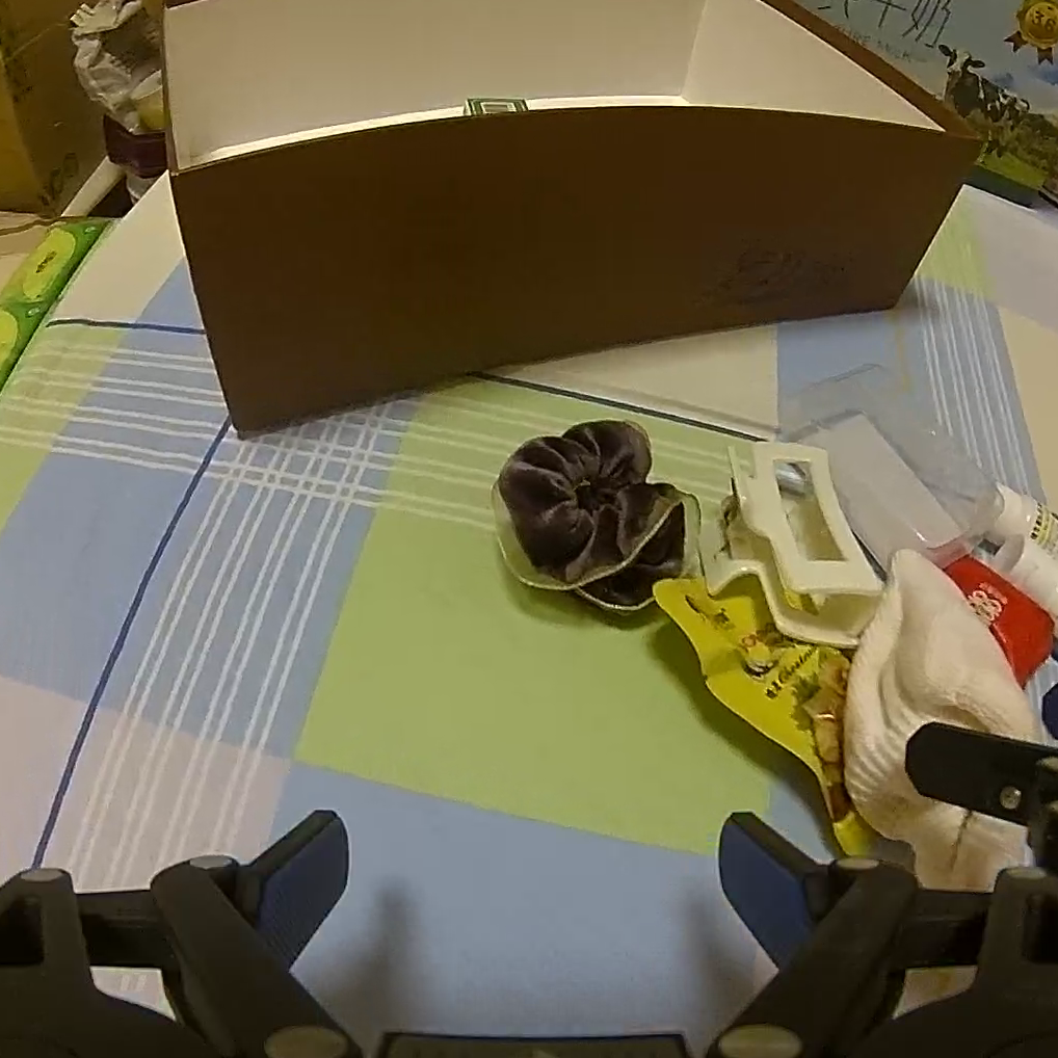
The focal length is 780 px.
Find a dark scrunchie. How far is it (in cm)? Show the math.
Position in the image: (586, 512)
Edges: (534, 438), (651, 602)
Apparent span = √((651 - 534)² + (602 - 438)²) = 201 px
True span ≈ 6.5 cm
Depth = focal length × true span / apparent span = 780 × 6.5 / 201 = 25.2 cm
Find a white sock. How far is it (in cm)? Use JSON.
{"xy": [889, 743], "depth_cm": 21.5}
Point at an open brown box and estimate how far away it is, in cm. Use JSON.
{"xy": [556, 248], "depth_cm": 25.8}
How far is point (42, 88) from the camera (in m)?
0.675
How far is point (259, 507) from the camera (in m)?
0.269
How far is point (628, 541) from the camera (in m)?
0.240
